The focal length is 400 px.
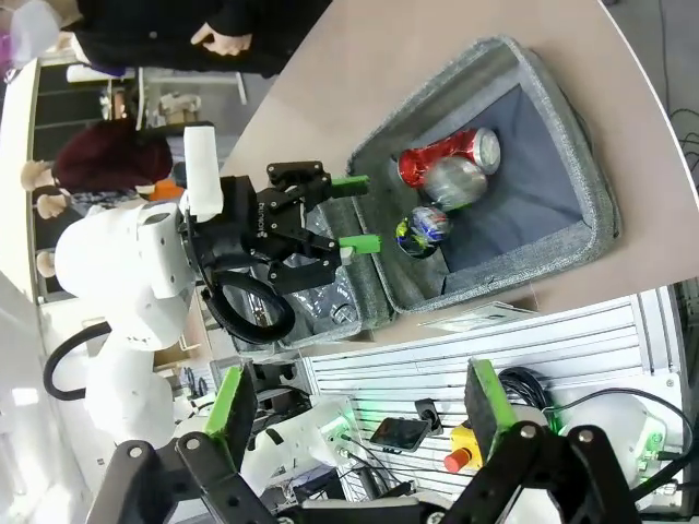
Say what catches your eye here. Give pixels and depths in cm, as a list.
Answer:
- basket (590, 195): 27.8 cm

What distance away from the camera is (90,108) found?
528.2 centimetres

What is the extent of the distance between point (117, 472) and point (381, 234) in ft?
1.544

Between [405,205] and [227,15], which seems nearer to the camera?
[405,205]

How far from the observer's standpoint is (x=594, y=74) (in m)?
0.309

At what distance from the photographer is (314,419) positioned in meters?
1.055

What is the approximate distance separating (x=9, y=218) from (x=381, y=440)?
6.121 metres

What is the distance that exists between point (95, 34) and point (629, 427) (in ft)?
3.780

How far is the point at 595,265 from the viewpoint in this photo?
35.6 cm

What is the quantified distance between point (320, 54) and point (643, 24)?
41.61 inches

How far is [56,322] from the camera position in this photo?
15.190 ft

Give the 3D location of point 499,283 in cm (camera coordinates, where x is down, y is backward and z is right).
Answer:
(1.2, -36.3, 14.5)

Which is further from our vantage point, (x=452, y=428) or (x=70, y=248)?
(x=452, y=428)

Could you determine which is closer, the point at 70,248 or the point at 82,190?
the point at 70,248

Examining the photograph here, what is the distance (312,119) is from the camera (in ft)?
2.339

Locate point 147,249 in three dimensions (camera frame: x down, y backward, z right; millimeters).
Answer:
(-18, -295, -166)

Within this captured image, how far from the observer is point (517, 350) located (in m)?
0.605

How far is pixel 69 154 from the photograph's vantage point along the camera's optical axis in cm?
163.1
